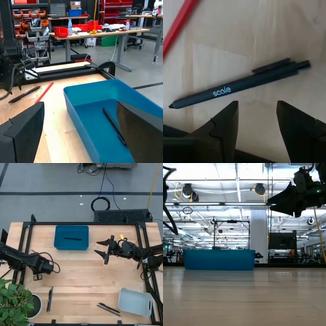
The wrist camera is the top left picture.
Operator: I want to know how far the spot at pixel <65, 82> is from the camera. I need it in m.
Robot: Close to 0.602 meters.
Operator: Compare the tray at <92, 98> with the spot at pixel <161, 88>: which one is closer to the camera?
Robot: Closer: the tray at <92, 98>
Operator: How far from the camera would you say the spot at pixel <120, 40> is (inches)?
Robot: The camera is 125.0 inches from the spot at pixel <120, 40>.
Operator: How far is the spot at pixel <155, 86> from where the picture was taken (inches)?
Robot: It's roughly 96.0 inches from the lens.
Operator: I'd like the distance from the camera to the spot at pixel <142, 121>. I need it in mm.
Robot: 78 millimeters, roughly.
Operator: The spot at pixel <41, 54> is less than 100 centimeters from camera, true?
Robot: nope
